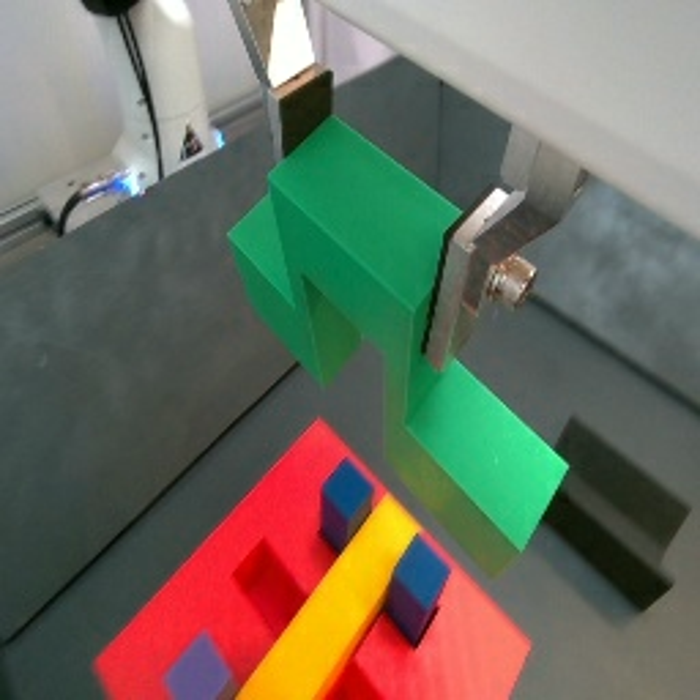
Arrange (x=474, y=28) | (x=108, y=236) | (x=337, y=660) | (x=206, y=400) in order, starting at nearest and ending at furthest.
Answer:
1. (x=474, y=28)
2. (x=337, y=660)
3. (x=108, y=236)
4. (x=206, y=400)

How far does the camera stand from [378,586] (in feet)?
1.034

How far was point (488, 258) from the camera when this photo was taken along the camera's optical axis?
111 mm

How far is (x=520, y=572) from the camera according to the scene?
40.6 centimetres

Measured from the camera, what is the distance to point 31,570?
368mm

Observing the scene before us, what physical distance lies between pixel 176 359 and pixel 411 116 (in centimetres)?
44.3

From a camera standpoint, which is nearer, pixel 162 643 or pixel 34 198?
pixel 162 643

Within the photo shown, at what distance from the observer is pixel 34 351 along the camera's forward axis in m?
0.373

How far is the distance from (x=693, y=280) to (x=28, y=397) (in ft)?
2.380

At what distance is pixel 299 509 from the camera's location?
0.375 metres

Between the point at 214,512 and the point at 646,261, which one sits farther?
the point at 646,261

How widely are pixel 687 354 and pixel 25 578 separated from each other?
72.5 cm

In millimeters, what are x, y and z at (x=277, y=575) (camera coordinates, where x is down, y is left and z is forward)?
(149, 57, 381)

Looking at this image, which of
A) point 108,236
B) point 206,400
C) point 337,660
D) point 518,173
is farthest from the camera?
point 206,400

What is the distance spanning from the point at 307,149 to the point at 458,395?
95 mm

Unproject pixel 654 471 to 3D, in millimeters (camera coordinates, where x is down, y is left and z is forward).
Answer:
(98, -346, 468)

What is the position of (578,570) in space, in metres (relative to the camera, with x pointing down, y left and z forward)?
(0.157, -0.228, 0.409)

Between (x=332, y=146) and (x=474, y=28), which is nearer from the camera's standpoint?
(x=474, y=28)

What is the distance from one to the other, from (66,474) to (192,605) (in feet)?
0.522

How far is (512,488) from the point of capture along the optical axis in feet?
0.531

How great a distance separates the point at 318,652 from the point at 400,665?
66mm

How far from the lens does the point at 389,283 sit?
129mm

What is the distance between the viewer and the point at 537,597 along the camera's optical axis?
0.394 meters
